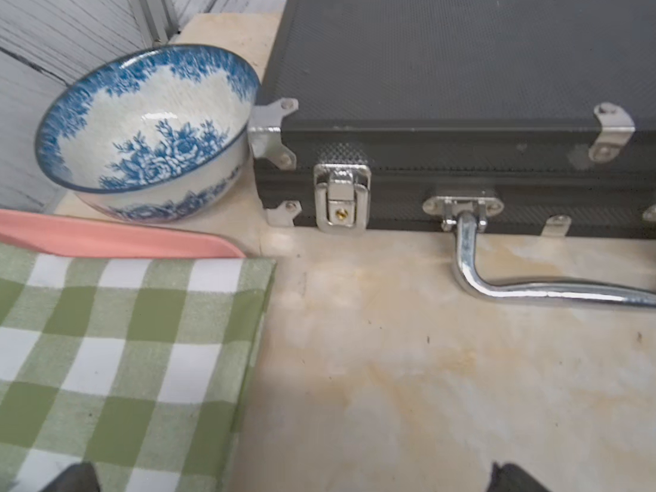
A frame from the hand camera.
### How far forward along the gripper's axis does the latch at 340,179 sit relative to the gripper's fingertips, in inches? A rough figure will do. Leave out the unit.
4

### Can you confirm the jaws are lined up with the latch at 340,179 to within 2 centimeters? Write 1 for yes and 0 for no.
0

